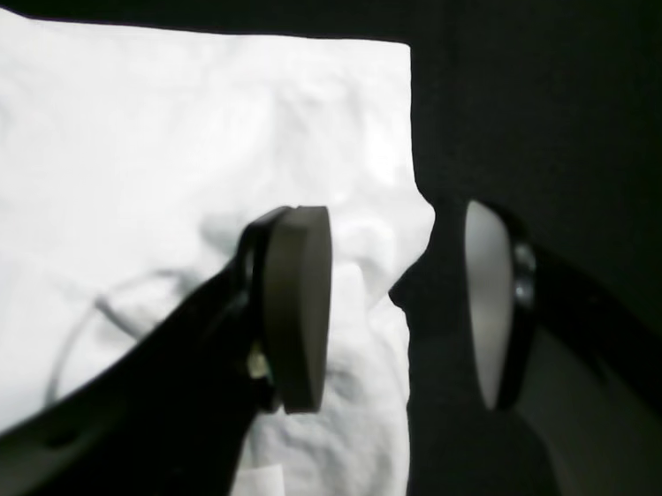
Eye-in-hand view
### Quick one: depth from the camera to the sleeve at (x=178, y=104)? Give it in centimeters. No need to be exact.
~22 cm

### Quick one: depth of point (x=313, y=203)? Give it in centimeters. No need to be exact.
~23 cm

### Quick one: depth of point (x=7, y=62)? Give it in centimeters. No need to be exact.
~21 cm

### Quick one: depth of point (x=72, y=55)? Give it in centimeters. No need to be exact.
~21 cm

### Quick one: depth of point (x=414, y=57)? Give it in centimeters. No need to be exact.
~24 cm

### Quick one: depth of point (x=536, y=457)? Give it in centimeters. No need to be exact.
~24 cm

